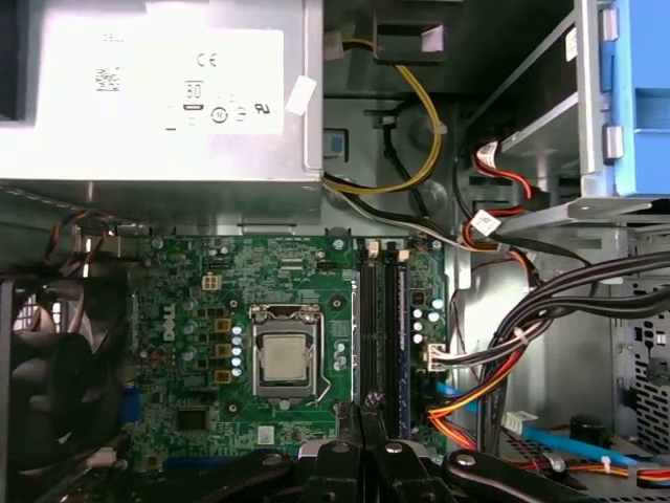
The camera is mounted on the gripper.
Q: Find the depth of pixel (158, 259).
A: 30 cm
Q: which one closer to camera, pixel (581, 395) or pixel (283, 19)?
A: pixel (283, 19)
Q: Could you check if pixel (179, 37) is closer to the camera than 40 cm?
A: yes
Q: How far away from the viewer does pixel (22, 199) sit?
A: 20 cm
